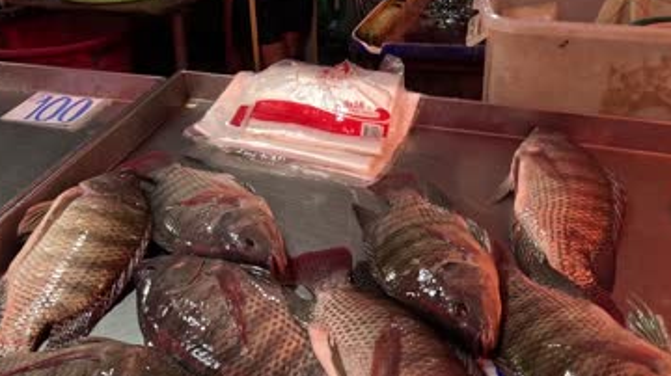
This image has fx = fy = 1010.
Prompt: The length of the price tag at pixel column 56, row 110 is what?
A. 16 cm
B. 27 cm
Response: A. 16 cm

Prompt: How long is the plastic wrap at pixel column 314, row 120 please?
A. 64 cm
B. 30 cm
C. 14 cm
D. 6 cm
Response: B. 30 cm

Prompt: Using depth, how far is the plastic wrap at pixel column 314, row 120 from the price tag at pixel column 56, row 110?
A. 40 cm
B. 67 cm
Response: A. 40 cm

